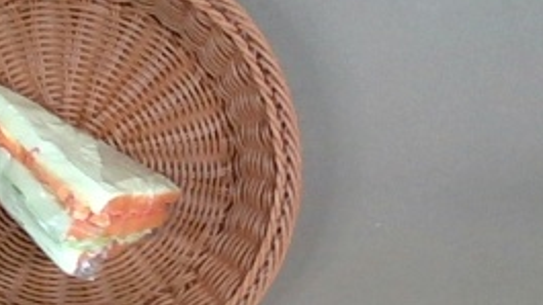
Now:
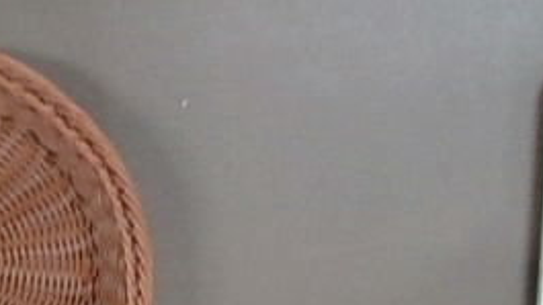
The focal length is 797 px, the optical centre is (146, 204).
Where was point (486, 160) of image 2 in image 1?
out of view
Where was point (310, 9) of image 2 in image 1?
out of view
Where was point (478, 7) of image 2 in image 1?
out of view
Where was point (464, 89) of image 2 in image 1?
out of view
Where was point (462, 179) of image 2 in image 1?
out of view
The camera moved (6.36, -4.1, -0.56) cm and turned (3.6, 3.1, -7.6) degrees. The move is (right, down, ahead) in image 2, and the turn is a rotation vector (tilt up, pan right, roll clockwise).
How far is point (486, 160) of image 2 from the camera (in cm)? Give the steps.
Match in image 1: out of view, so can't triangulate
Depth ~ 53.1 cm
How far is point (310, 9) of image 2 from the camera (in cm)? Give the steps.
Match in image 1: out of view, so can't triangulate
Depth ~ 51.4 cm
